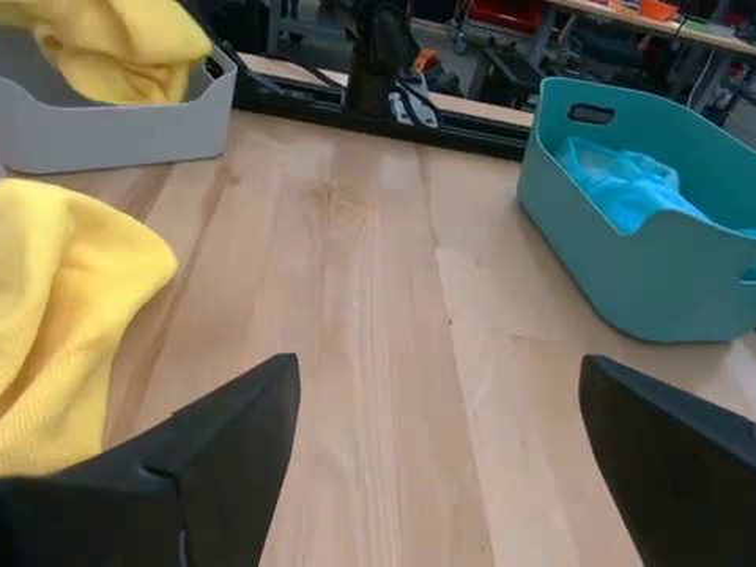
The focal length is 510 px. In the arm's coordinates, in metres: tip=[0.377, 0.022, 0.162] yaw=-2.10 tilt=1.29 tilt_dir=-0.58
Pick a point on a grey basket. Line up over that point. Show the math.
Grey basket: at (60, 133)
Going straight down, the gripper lands: below the picture
Offset right in the picture ≈ -0.248 m
Offset up in the picture ≈ 0.297 m
Picture right, in the arm's axes = (cos(yaw), sin(yaw)) = (cos(-2.10), sin(-2.10)) = (-0.505, -0.863)
Picture up, in the arm's axes = (-sin(yaw), cos(yaw)) = (0.863, -0.505)
Move = offset right · picture right + offset up · picture up = -0.248 · (-0.505, -0.863) + 0.297 · (0.863, -0.505) = (0.382, 0.064) m
Goal = tip + move = (0.377, 0.022) + (0.382, 0.064) = (0.759, 0.086) m
Length of the move = √(0.382² + 0.064²) = 0.387 m
Lined up to begin with (within 0.02 m)? 0.387 ≥ 0.02, so no
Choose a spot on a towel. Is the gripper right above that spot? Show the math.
Towel: at (10, 314)
Going straight down, the gripper lands: below the picture
Offset right in the picture ≈ -0.170 m
Offset up in the picture ≈ 0.099 m
Picture right, in the arm's axes = (cos(yaw), sin(yaw)) = (cos(-2.10), sin(-2.10)) = (-0.505, -0.863)
Picture up, in the arm's axes = (-sin(yaw), cos(yaw)) = (0.863, -0.505)
Move = offset right · picture right + offset up · picture up = -0.170 · (-0.505, -0.863) + 0.099 · (0.863, -0.505) = (0.171, 0.097) m
Goal = tip + move = (0.377, 0.022) + (0.171, 0.097) = (0.548, 0.119) m
Length of the move = √(0.171² + 0.097²) = 0.197 m
Lined up (within 0.02 m)? 0.197 ≥ 0.02, so no
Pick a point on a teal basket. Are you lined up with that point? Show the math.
Teal basket: at (659, 277)
Going straight down, the gripper lands: below the picture
Offset right in the picture ≈ 0.200 m
Offset up in the picture ≈ 0.217 m
Picture right, in the arm's axes = (cos(yaw), sin(yaw)) = (cos(-2.10), sin(-2.10)) = (-0.505, -0.863)
Picture up, in the arm's axes = (-sin(yaw), cos(yaw)) = (0.863, -0.505)
Move = offset right · picture right + offset up · picture up = 0.200 · (-0.505, -0.863) + 0.217 · (0.863, -0.505) = (0.086, -0.282) m
Goal = tip + move = (0.377, 0.022) + (0.086, -0.282) = (0.463, -0.260) m
Length of the move = √(0.086² + (-0.282)²) = 0.295 m
Lined up (within 0.02 m)? 0.295 ≥ 0.02, so no
